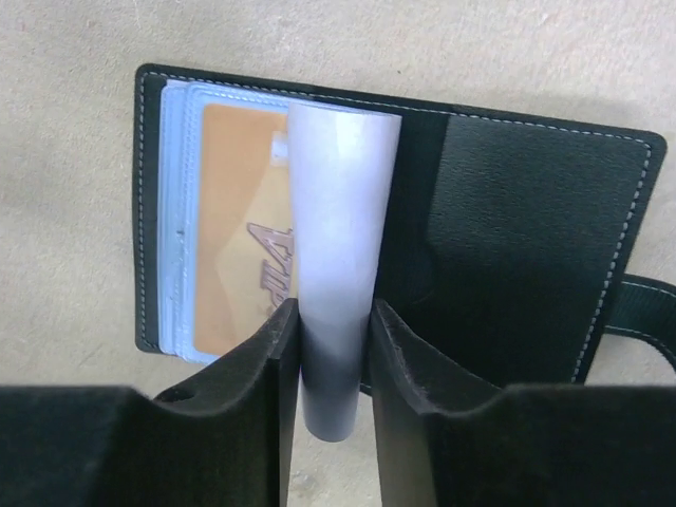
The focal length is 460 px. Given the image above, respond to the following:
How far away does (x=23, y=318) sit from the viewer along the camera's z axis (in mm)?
187

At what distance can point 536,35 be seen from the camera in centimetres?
13.3

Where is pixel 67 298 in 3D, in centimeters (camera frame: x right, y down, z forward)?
(-10.8, 1.8, 18.1)

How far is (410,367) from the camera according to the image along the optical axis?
0.088 metres

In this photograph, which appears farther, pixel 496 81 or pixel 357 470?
pixel 357 470

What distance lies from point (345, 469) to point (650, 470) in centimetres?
17.5

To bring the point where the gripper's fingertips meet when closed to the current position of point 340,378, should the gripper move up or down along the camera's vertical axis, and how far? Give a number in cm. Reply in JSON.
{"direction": "down", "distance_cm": 1.9}

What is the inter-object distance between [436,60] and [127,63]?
0.328 feet

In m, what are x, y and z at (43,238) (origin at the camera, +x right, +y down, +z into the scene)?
(-0.112, -0.006, 0.174)

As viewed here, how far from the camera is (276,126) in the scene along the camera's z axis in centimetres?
13.8

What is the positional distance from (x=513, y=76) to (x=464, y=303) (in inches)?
2.77

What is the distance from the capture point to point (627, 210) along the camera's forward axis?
5.01 inches

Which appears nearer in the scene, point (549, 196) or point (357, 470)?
point (549, 196)

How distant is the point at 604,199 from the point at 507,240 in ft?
0.092

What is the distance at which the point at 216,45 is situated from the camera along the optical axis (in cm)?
14.6

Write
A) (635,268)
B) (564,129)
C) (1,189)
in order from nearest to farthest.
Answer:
1. (564,129)
2. (635,268)
3. (1,189)

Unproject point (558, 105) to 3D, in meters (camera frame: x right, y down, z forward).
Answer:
(0.066, -0.045, 0.138)

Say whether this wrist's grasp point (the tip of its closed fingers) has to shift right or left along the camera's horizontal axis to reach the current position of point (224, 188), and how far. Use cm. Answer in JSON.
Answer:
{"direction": "left", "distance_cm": 3.5}

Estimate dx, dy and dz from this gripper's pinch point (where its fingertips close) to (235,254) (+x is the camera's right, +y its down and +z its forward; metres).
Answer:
(-0.033, -0.018, 0.004)

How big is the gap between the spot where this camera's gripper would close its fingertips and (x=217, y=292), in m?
0.042

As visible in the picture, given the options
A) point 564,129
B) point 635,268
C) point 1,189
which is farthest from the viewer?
point 1,189

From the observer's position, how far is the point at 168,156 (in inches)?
5.81

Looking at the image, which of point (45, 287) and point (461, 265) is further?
point (45, 287)

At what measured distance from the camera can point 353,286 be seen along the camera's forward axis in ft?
0.402

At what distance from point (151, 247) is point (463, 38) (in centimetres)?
12.1

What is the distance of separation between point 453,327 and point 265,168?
78 millimetres

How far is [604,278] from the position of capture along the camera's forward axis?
13.4cm
